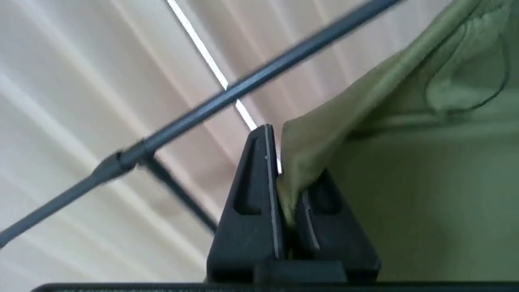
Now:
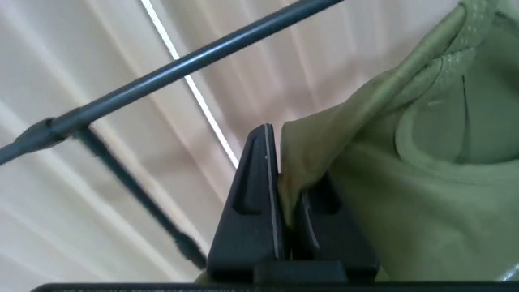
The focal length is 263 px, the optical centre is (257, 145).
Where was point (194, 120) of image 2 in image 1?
[240, 135]
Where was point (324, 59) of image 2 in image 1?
[367, 61]
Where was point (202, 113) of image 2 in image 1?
[247, 127]
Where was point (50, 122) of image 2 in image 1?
[120, 154]
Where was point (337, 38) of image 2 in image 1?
[380, 38]
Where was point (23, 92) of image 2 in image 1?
[88, 125]
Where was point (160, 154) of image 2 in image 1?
[209, 171]
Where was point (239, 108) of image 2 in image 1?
[283, 119]
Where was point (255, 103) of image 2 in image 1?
[298, 113]
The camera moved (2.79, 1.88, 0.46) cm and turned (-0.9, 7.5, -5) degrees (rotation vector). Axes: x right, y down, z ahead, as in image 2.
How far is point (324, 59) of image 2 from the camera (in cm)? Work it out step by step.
In image 1: (367, 61)
Lens distortion: small
Without the rotation = (367, 61) rotated by (0.9, -7.5, 5) degrees = (336, 68)
Disparity in x = 336 - 324 = 12 px
Pixels from centre = 336 - 257 = 79 px
Depth = (focal length * move right - pixels from centre * move ahead) / disparity = (263 * 2.79 - 79 * 0.46) / 12 = (733.77 - 36.34) / 12 = 697.43 / 12 = 58.1 cm
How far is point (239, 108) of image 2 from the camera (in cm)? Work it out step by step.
In image 1: (283, 119)
Lens distortion: small
Without the rotation = (283, 119) rotated by (0.9, -7.5, 5) degrees = (251, 116)
Disparity in x = 251 - 239 = 12 px
Pixels from centre = 251 - 257 = -6 px
Depth = (focal length * move right - pixels from centre * move ahead) / disparity = (263 * 2.79 - (-6) * 0.46) / 12 = (733.77 - (-2.76)) / 12 = 736.53 / 12 = 61.4 cm
